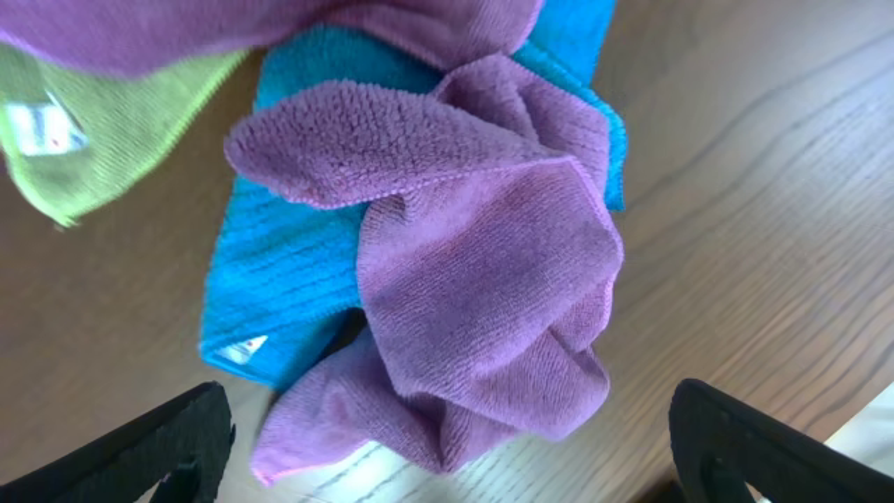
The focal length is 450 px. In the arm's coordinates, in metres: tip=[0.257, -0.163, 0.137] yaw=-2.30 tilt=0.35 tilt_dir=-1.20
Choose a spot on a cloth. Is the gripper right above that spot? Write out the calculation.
Cloth: pixel (472, 161)
Spot straight below the gripper: (405, 302)
Error right in the image ≈ 0.020 m
Error up in the image ≈ 0.058 m
Image right, in the arm's axes = (cos(yaw), sin(yaw)) = (cos(-2.30), sin(-2.30)) = (-0.666, -0.746)
Image up, in the arm's axes = (-sin(yaw), cos(yaw)) = (0.746, -0.666)
Move = error right * image right + error up * image up = 0.020 * (-0.666, -0.746) + 0.058 * (0.746, -0.666) = (0.030, -0.054) m
Target = tip + move = (0.257, -0.163) + (0.030, -0.054) = (0.287, -0.217) m
Length of the move = sqrt(0.030^2 + (-0.054)^2) = 0.062 m
Lined up (within 0.02 m)? 0.062 >= 0.02, so no
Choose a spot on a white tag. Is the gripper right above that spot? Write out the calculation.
White tag: pixel (48, 133)
Spot straight below the gripper: (405, 302)
Error right in the image ≈ -0.150 m
Error up in the image ≈ 0.071 m
Image right, in the arm's axes = (cos(yaw), sin(yaw)) = (cos(-2.30), sin(-2.30)) = (-0.666, -0.746)
Image up, in the arm's axes = (-sin(yaw), cos(yaw)) = (0.746, -0.666)
Move = error right * image right + error up * image up = -0.150 * (-0.666, -0.746) + 0.071 * (0.746, -0.666) = (0.153, 0.065) m
Target = tip + move = (0.257, -0.163) + (0.153, 0.065) = (0.410, -0.098) m
Length of the move = sqrt(0.153^2 + 0.065^2) = 0.166 m
Lined up (within 0.02 m)? 0.166 >= 0.02, so no
